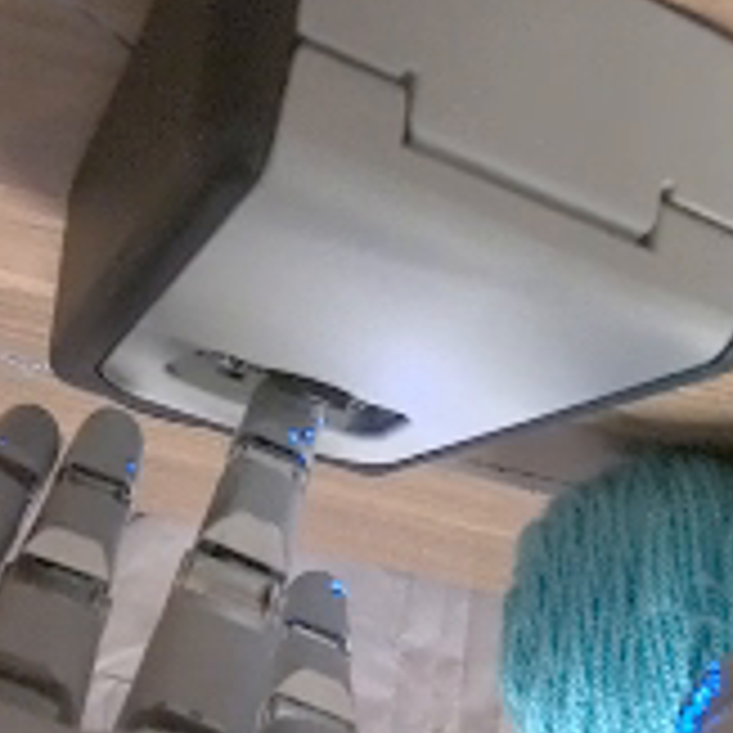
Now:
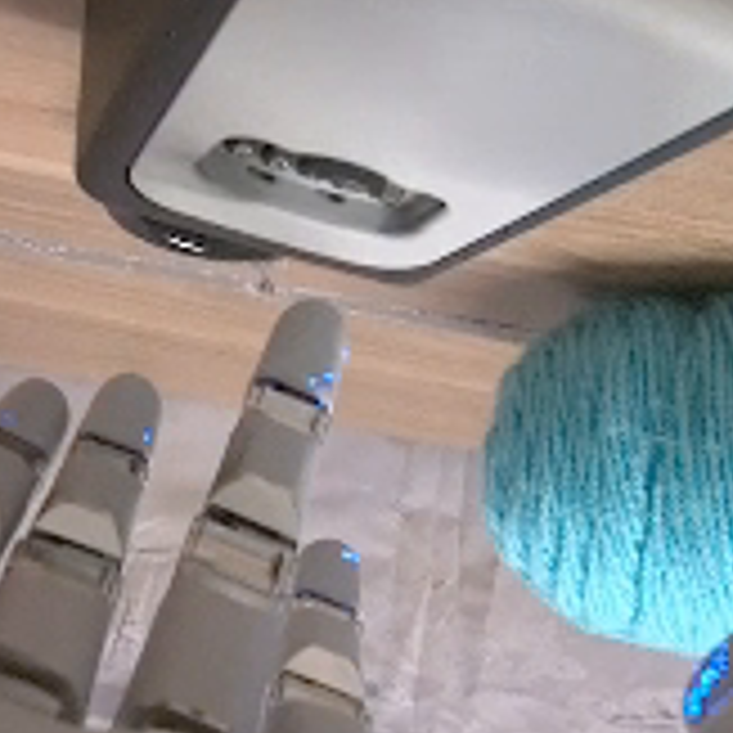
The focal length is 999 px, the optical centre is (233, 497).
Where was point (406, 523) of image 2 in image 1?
[406, 663]
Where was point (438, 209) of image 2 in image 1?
moved
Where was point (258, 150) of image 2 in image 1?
moved
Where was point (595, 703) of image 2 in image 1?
out of view
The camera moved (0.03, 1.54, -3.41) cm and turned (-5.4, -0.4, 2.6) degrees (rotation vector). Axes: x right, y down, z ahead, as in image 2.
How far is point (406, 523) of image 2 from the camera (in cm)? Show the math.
Match in image 1: (406, 663)
Lens distortion: small, but non-square pixels can throw off triangulation
Depth ≈ 66.9 cm
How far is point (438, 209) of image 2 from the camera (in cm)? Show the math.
Match in image 1: it moved, so can't triangulate
Depth ≈ 19.2 cm
